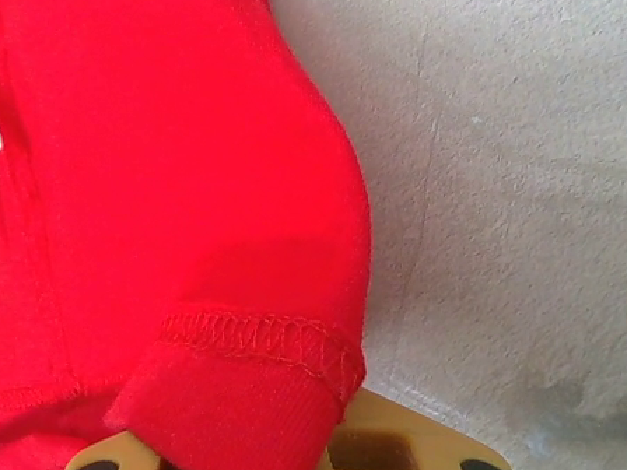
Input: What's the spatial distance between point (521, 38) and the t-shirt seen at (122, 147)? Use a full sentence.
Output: Measured point to point, point (521, 38) and the t-shirt seen at (122, 147) are 10.6 cm apart.
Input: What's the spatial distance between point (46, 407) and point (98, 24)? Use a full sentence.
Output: Measured point to point, point (46, 407) and point (98, 24) are 11.9 cm apart.
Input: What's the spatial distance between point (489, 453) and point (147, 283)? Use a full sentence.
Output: Measured point to point, point (489, 453) and point (147, 283) are 10.6 cm apart.
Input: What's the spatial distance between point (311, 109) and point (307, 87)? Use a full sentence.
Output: Measured point to point, point (311, 109) and point (307, 87) are 0.7 cm apart.
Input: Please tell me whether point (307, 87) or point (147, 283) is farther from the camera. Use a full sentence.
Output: Of point (307, 87) and point (147, 283), the one with the larger depth is point (147, 283).
